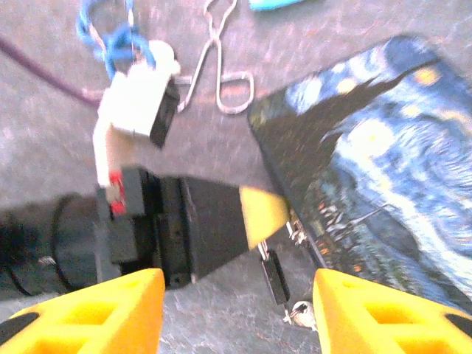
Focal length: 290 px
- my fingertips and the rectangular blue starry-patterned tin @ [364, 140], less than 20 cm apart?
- yes
